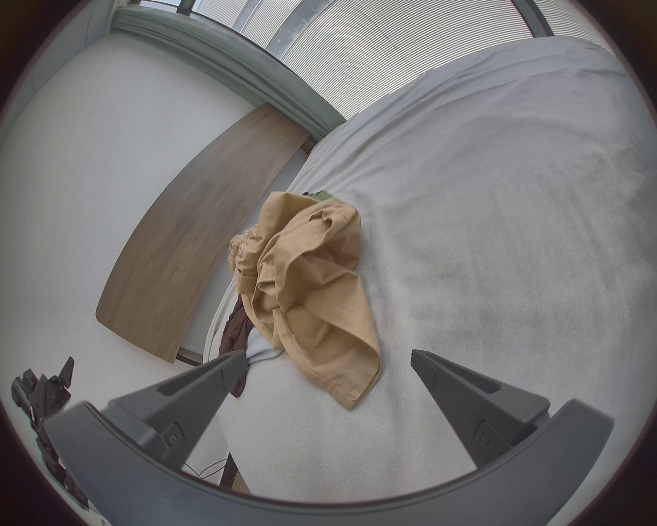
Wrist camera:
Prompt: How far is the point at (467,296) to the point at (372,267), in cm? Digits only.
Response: 10.9

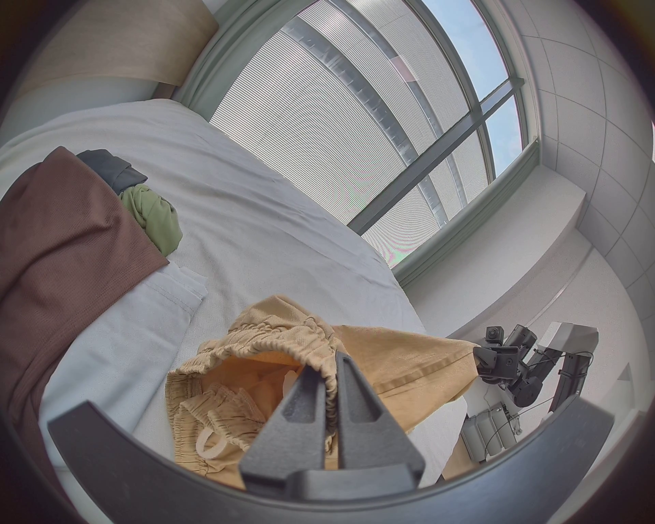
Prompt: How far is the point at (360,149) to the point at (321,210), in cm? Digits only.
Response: 56.9

